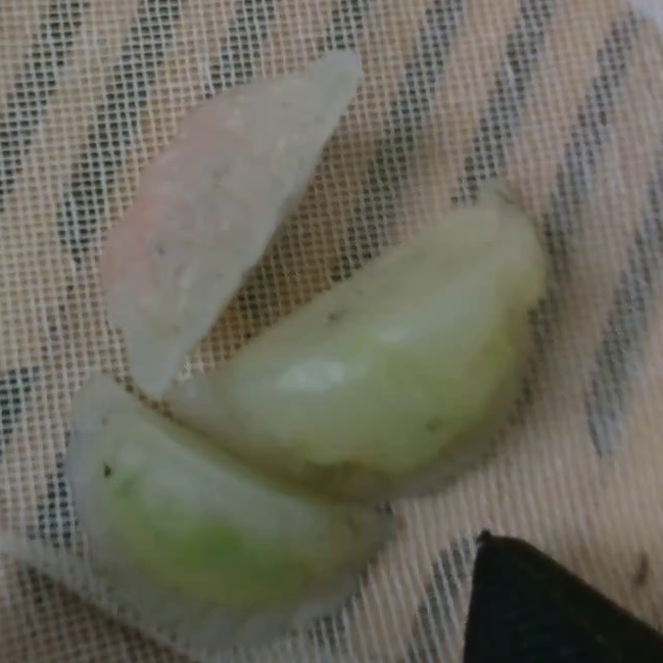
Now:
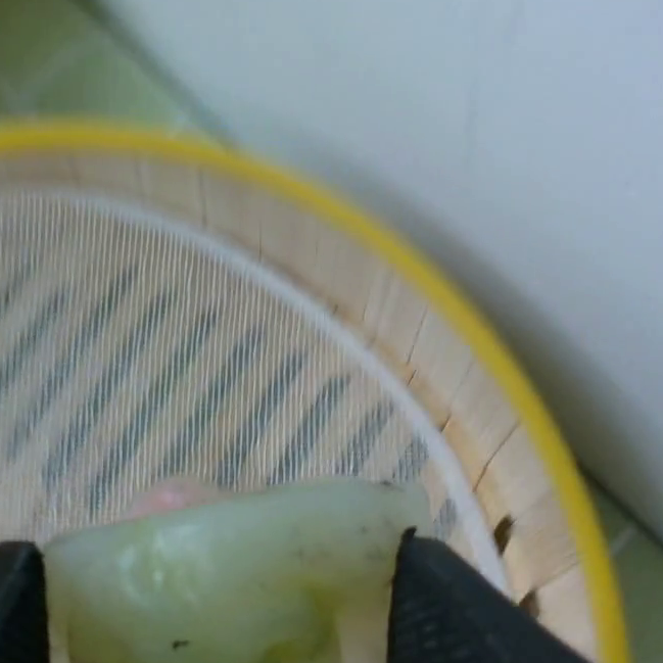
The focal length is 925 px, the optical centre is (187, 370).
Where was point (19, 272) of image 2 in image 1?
out of view
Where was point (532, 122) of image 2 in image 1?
out of view
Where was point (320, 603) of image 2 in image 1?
moved
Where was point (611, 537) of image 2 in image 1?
out of view
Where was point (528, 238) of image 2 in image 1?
out of view
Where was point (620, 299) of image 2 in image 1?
out of view
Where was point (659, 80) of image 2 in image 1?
out of view
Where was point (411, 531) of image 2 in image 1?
on the gripper
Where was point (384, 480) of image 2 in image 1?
out of view
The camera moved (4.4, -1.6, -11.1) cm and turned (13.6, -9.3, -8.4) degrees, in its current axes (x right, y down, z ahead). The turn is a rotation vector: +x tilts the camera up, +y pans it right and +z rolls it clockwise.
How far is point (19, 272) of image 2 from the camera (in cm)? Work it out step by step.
In image 1: out of view, so can't triangulate
Depth: about 25.1 cm
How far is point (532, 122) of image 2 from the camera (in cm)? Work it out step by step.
In image 1: out of view, so can't triangulate
Depth: about 19.5 cm
